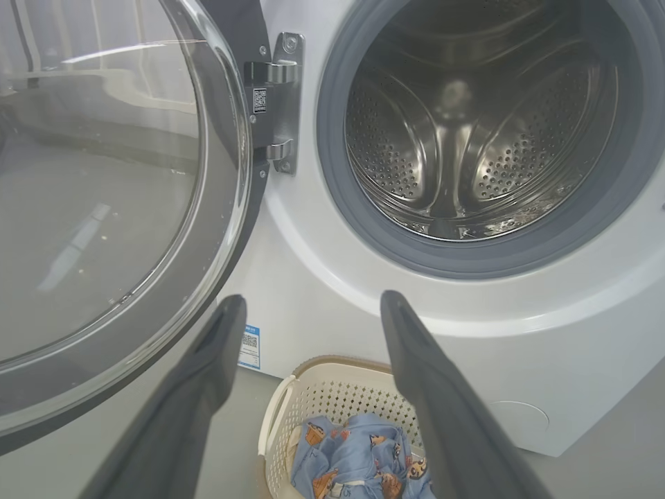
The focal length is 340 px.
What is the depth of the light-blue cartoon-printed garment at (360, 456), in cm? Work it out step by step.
Actual size ~ 15.2 cm
Opposite edges: (295, 456), (411, 456)
Size in the image = 411 - 295 = 116 px
Distance = focal length * actual size / size in the image = 340 * 15.2 / 116 = 44.6 cm
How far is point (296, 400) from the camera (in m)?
0.47
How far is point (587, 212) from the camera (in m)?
0.34
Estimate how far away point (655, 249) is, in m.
0.33
